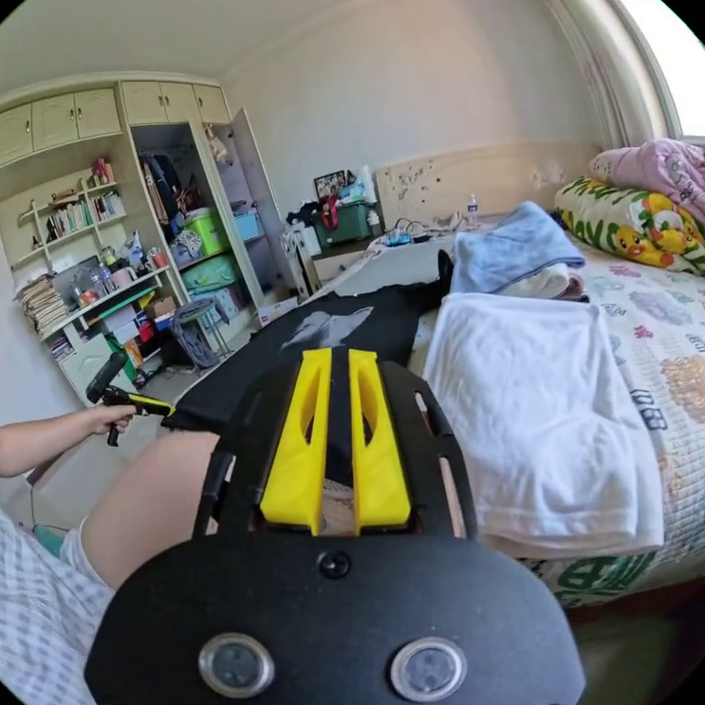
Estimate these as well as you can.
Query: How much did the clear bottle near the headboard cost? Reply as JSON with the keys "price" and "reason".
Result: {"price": null, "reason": "The photo doesn't show what the bottle cost."}
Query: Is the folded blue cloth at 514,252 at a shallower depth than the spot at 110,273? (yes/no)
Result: yes
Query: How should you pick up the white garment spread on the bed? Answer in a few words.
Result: Pinch an edge gently, then lift slowly.
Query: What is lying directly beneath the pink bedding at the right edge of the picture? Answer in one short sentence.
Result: It is a green, white and yellow patterned pillow or folded bedding with cartoon ducks on it.
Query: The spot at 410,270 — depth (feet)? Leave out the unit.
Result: 5.3
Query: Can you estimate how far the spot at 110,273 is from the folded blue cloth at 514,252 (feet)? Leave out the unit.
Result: 12.3
